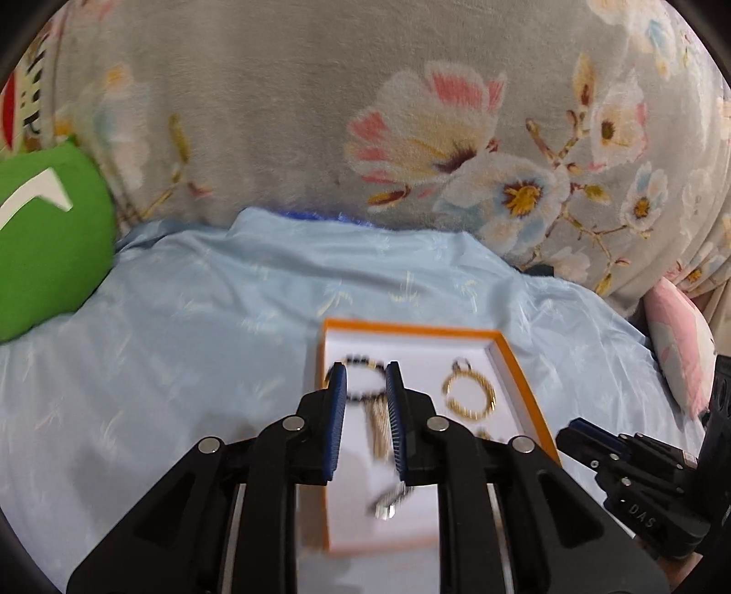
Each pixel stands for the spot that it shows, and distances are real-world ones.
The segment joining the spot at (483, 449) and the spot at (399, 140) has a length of 32.3 cm.
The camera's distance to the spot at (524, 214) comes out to 37.0 cm.
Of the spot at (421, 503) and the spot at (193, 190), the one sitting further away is the spot at (193, 190).
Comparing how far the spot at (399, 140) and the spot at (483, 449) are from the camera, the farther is the spot at (399, 140).
